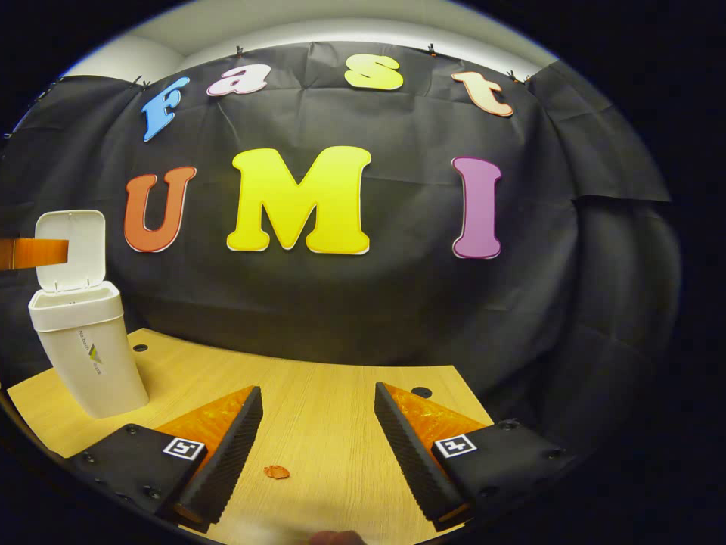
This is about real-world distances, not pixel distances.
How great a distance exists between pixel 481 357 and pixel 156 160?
126.1 centimetres

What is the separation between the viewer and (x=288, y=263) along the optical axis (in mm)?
559

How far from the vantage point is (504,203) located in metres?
0.58

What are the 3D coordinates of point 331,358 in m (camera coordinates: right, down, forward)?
(-0.081, 0.272, 0.635)

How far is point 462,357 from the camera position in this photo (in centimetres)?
65.4

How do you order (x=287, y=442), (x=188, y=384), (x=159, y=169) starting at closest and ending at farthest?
(x=287, y=442) → (x=188, y=384) → (x=159, y=169)

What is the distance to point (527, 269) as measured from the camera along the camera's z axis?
0.60m

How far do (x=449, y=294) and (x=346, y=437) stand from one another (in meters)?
0.45

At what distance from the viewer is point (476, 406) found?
0.46m

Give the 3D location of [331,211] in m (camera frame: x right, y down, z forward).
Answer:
(-0.070, -0.162, 0.548)

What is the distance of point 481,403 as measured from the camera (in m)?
0.68

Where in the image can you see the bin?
[91, 363]

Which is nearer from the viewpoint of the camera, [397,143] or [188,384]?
[188,384]

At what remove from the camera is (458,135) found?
0.56 meters

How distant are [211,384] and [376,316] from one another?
454 mm

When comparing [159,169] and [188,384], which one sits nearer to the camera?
[188,384]

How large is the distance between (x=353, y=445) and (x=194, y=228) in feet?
2.27

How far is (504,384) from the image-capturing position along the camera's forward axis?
0.67 meters

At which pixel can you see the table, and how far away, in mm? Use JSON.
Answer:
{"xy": [303, 393], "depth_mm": 478}

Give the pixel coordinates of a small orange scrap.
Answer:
(277, 471)
